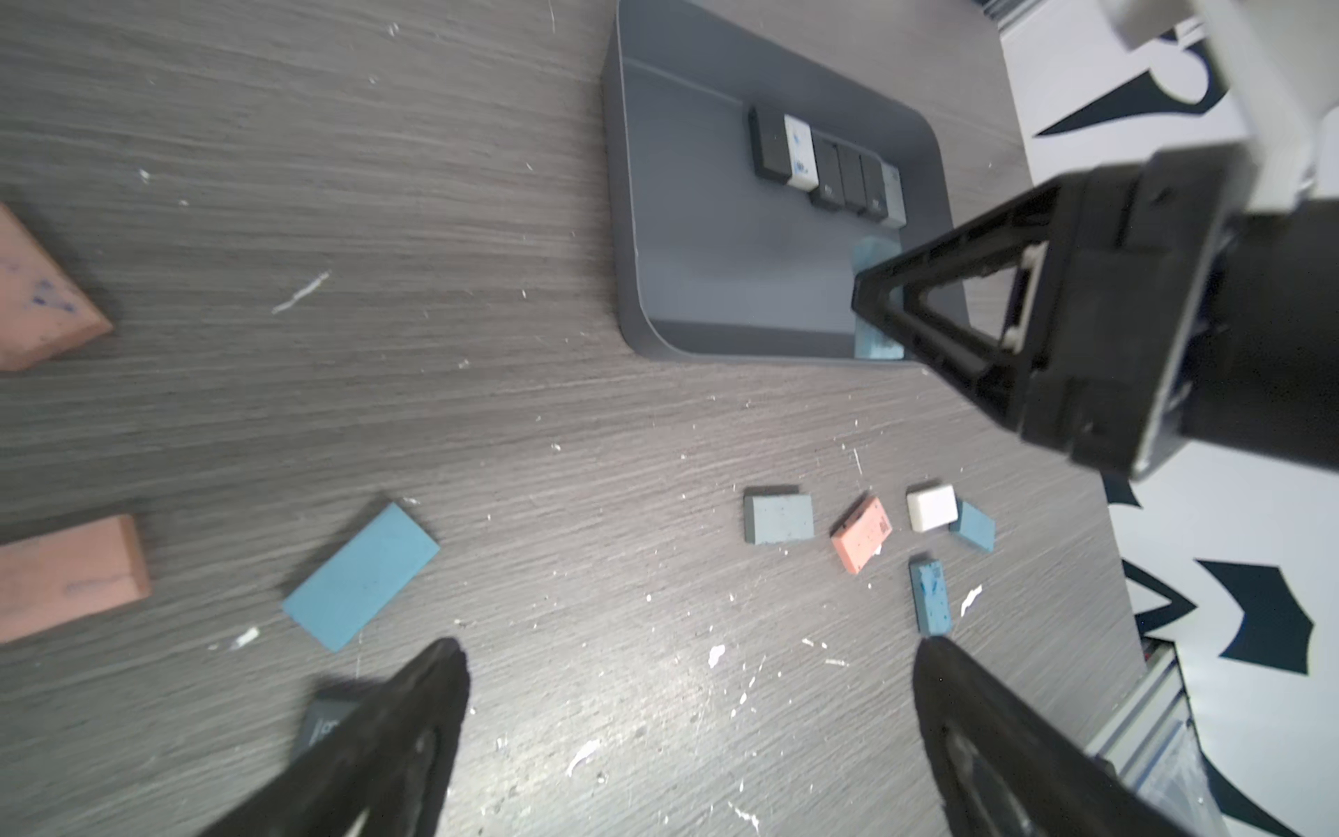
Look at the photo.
Question: Reading the objects left to right like words in a sentence, does the white eraser at <797, 129> come before or after the teal eraser at <374, 565>?
Answer: after

Question: Would shifting the white eraser at <797, 129> to the left, in the camera's view, reduce its clearance from the teal eraser at <374, 565>?
Answer: yes

Question: If a function returns true when its first argument is farther from the camera, does `check(the teal eraser at <374, 565>, the white eraser at <797, 129>)` return true?
Answer: no

